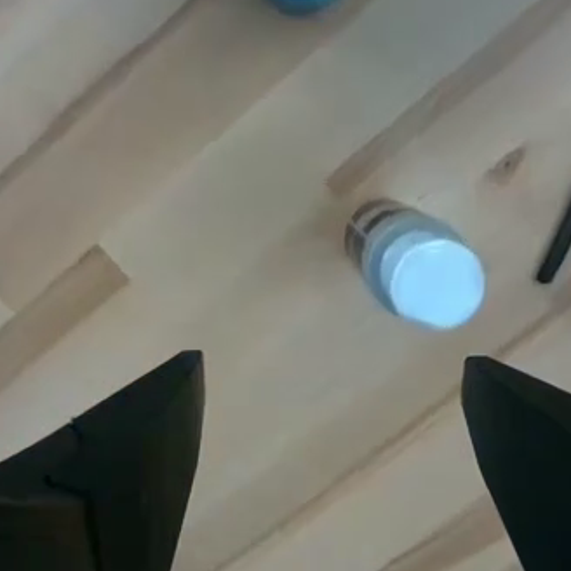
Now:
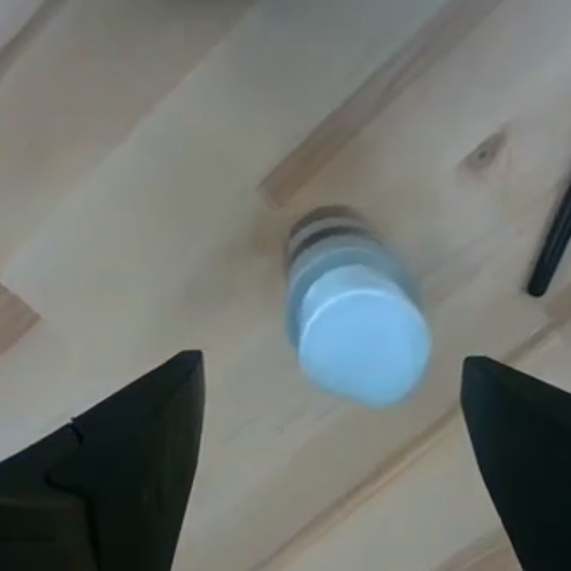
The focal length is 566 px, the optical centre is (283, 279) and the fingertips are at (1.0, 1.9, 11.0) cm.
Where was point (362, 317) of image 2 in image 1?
[437, 264]
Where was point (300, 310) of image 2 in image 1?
[379, 269]
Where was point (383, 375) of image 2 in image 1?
[447, 311]
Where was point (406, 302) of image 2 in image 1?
[472, 255]
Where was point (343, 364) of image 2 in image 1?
[420, 300]
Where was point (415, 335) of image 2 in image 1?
[473, 282]
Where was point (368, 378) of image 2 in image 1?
[436, 313]
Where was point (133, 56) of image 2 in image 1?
[232, 70]
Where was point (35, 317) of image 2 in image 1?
[126, 279]
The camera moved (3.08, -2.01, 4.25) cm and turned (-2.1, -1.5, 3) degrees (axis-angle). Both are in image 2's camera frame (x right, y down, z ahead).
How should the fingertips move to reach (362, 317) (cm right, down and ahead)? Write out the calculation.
Same point in image 1: (437, 264)
Lens distortion: small
Without the rotation = (437, 264) rotated by (2.1, 1.5, -3) degrees = (452, 235)
Disparity in x = 452 − 362 = 90 px
Pixels from centre = 452 − 283 = 169 px
Depth = (focal length × move right − pixels from centre × move ahead) / disparity = (566 × 3.08 − 169 × 4.25) / 90 = (1743.28 − 718.25) / 90 = 1025.03 / 90 = 11.4 cm
Right of the camera = (x − centre x) × depth / focal length = (362 − 283) × 11.4 / 566 = 1.6 cm
Down from the camera = (y − centre y) × depth / focal length = (317 − 279) × 11.4 / 566 = 0.8 cm
Offset = (right, down, depth) − fingertips = (1.6, 0.8, 11.4) − (1.0, 1.9, 11.0) = (0.6, -1.1, 0.4) cm
Between the fingers? maybe
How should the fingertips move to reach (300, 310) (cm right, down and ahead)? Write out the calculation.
Same point in image 1: (379, 269)
Lens distortion: small
Without the rotation = (379, 269) rotated by (2.1, 1.5, -3) degrees = (393, 243)
Disparity in x = 393 − 300 = 93 px
Pixels from centre = 393 − 283 = 110 px
Depth = (focal length × move right − pixels from centre × move ahead) / disparity = (566 × 3.08 − 110 × 4.25) / 93 = (1743.28 − 467.5) / 93 = 1275.78 / 93 = 13.7 cm
Right of the camera = (x − centre x) × depth / focal length = (300 − 283) × 13.7 / 566 = 0.4 cm
Down from the camera = (y − centre y) × depth / focal length = (310 − 279) × 13.7 / 566 = 0.8 cm
Offset = (right, down, depth) − fingertips = (0.4, 0.8, 13.7) − (1.0, 1.9, 11.0) = (-0.6, -1.1, 2.7) cm
Between the fingers? no
